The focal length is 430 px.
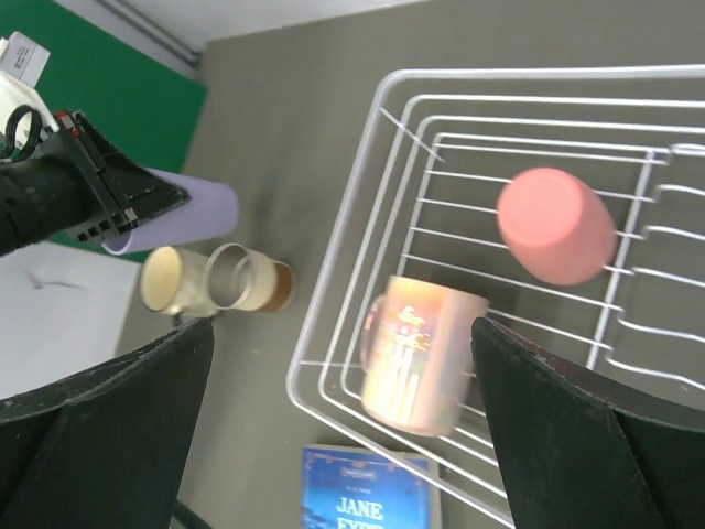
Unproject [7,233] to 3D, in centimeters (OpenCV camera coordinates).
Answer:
(-23.0, -2.3, 28.5)

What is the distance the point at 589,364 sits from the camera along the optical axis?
0.352 meters

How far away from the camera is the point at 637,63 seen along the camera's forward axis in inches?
14.96

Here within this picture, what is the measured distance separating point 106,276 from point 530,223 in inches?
29.06

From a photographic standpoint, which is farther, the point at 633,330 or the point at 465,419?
the point at 465,419

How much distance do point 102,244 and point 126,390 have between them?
32.1cm

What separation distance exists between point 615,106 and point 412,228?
21.7 centimetres

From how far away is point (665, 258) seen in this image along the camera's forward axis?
0.342 m

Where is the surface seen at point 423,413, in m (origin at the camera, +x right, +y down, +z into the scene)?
(0.054, 0.111, 0.328)

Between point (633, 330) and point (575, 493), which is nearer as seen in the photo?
point (575, 493)

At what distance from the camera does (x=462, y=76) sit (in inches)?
13.75

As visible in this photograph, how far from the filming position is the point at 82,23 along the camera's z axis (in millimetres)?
587

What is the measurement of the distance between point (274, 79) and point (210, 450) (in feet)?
1.746

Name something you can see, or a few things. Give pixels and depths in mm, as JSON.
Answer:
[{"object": "dish rack", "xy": [335, 237], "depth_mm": 382}]

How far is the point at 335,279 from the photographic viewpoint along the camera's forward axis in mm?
513

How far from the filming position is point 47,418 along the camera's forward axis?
6.9cm

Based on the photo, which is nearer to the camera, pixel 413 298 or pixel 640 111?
pixel 413 298

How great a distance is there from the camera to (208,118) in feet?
2.342
